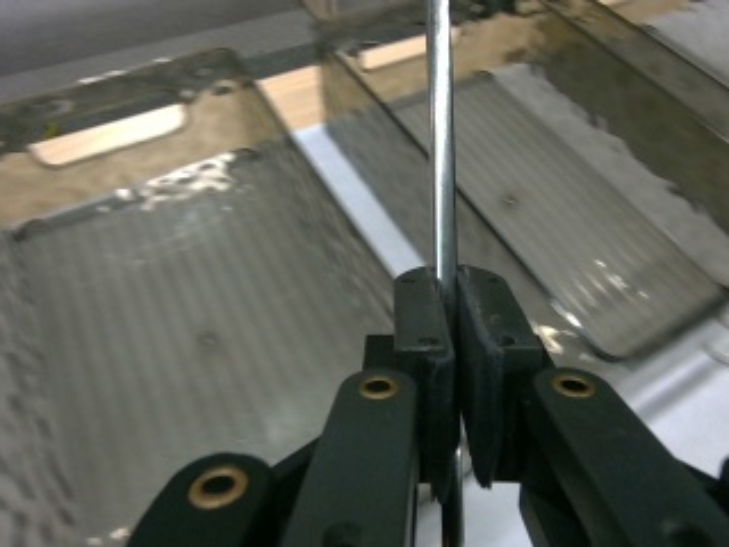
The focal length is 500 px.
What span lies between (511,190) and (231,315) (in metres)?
0.19

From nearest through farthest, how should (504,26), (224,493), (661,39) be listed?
(224,493) < (504,26) < (661,39)

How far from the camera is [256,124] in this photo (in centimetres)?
30.4

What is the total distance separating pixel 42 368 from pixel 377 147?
206 millimetres

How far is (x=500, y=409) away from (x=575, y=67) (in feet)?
1.06

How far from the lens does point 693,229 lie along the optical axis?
0.28 metres

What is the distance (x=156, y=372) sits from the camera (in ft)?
0.83

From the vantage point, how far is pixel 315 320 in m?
0.27

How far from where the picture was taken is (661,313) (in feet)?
0.89

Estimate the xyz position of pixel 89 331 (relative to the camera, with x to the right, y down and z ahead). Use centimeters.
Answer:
(-14.1, 3.0, 26.7)

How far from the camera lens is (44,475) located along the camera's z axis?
0.21 meters

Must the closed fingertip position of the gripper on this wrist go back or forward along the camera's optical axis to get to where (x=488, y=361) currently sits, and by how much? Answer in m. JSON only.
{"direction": "back", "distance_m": 0.039}

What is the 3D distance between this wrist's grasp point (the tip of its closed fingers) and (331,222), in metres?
0.13

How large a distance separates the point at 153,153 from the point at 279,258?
0.11 m

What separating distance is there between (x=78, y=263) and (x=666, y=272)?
1.132 feet

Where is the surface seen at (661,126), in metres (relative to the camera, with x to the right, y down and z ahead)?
(0.176, -0.087, 0.278)

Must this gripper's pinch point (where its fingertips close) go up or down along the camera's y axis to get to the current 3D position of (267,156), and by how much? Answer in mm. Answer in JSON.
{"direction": "up", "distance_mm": 80}

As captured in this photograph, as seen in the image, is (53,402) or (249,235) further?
(249,235)

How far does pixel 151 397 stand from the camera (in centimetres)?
24.6

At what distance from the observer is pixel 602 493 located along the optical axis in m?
0.05

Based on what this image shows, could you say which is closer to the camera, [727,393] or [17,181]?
[727,393]

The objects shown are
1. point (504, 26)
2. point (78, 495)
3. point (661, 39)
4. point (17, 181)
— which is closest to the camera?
point (78, 495)

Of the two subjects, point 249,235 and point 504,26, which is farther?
point 504,26

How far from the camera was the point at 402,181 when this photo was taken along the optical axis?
0.27 m

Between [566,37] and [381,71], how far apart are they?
5.09 inches

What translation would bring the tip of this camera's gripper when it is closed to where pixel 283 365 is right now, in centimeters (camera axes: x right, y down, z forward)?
(-5.9, 3.9, 14.2)

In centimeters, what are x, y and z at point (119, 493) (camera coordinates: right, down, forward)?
(-10.5, 9.5, 22.1)
